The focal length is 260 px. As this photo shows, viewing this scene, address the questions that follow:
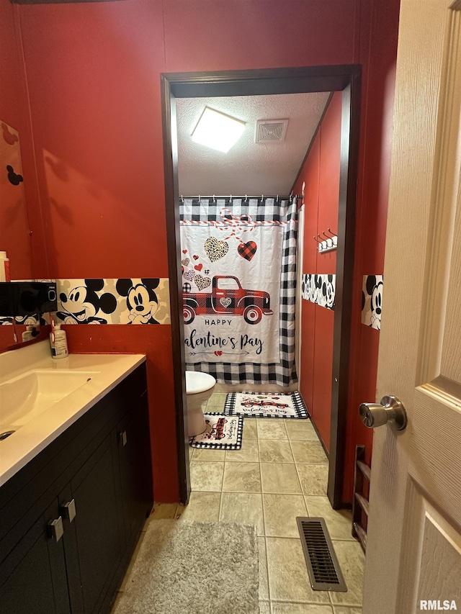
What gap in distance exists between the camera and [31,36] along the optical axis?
115 centimetres

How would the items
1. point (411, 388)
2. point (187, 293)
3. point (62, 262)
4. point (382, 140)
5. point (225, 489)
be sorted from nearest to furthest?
point (411, 388)
point (382, 140)
point (62, 262)
point (225, 489)
point (187, 293)

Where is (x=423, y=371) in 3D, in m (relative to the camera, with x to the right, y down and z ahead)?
(0.36, 0.12, 0.48)

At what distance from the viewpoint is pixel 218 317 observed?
8.66 ft

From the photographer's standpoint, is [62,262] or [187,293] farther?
[187,293]

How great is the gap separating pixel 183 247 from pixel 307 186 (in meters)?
1.27

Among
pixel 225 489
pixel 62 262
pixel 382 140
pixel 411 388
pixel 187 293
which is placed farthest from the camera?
pixel 187 293

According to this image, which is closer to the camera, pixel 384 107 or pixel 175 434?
pixel 384 107

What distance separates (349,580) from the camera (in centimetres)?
107

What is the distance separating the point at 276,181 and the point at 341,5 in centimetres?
151

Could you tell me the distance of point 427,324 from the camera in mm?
467

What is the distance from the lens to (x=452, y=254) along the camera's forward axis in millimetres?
419

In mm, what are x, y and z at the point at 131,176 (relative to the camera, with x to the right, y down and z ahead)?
(-474, -624, 1230)

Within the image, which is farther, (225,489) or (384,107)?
(225,489)

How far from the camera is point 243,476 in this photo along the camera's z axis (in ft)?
5.32

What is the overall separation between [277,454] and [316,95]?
234cm

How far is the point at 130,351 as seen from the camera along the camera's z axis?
1329 mm

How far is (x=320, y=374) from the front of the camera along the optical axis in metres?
1.92

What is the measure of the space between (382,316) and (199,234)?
86.1 inches

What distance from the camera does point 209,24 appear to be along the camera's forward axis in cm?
113

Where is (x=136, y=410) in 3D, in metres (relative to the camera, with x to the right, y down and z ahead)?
(-0.44, 0.49, 1.21)

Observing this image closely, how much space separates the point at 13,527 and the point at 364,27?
2.05 meters

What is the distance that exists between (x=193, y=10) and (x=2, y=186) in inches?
44.5
